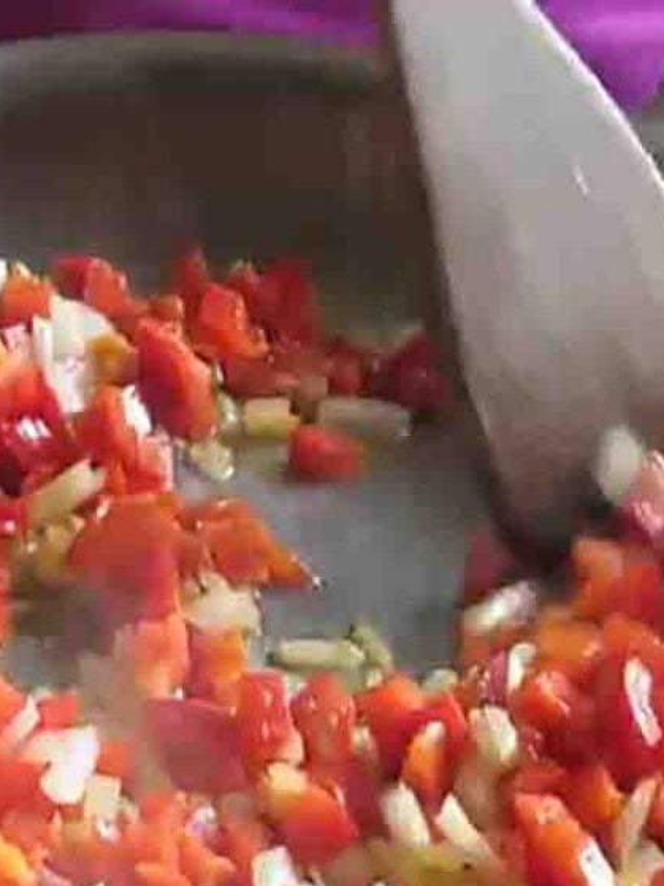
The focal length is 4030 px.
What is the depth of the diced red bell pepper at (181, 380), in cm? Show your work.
Endpoints: (143, 321), (207, 438)
Real size ~ 2.8 cm
Apparent size = sqrt((207 - 143)**2 + (438 - 321)**2) = 133 px
Distance = focal length * real size / apparent size = 4030 * 2.8 / 133 = 84.8 cm
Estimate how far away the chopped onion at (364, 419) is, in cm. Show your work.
Endpoints: (315, 414), (412, 424)
Real size ~ 2.1 cm
Apparent size = sqrt((412 - 315)**2 + (424 - 414)**2) = 98 px
Distance = focal length * real size / apparent size = 4030 * 2.1 / 98 = 86.4 cm
